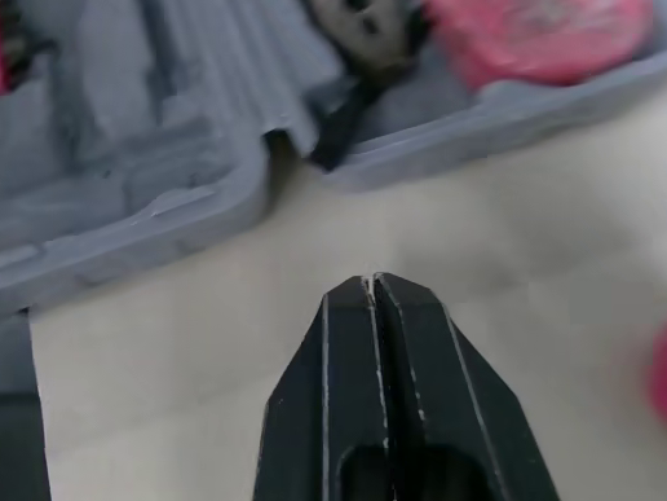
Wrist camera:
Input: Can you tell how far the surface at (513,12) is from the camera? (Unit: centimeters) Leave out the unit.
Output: 14
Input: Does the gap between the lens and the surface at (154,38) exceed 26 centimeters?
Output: No
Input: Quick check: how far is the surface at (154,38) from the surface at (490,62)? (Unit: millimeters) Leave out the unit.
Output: 101
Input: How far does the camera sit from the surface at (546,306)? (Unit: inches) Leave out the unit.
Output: 5
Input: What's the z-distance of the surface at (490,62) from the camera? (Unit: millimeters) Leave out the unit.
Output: 139
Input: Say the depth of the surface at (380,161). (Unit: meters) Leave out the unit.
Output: 0.13
